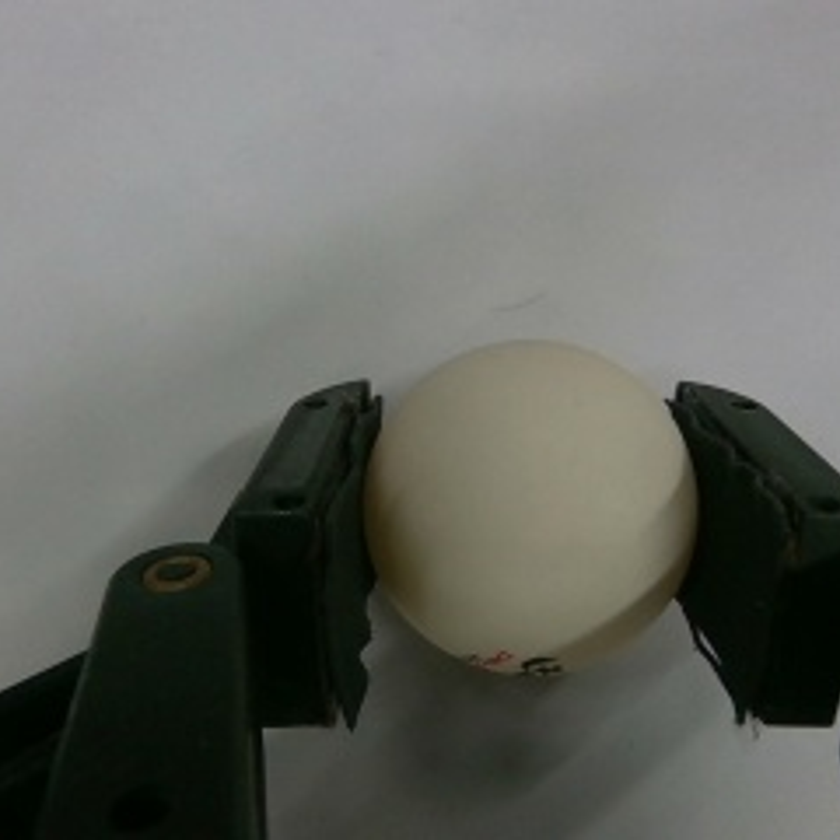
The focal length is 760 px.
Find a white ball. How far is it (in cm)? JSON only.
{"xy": [530, 495], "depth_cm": 6.7}
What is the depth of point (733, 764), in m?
0.10
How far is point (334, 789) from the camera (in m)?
0.10
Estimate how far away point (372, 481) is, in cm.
8.0
